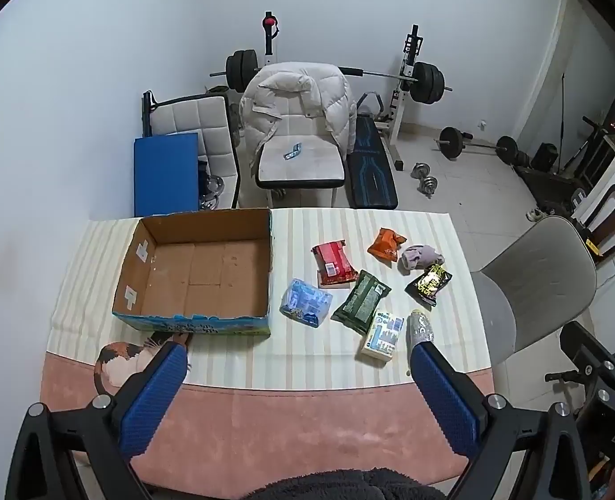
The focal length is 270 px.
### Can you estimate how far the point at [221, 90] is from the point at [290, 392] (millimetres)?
1975 millimetres

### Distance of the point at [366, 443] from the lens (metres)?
0.438 metres

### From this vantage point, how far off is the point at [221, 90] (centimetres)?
168.1 centimetres

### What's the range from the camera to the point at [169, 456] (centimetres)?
39.1 centimetres

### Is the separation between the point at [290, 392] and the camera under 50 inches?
yes

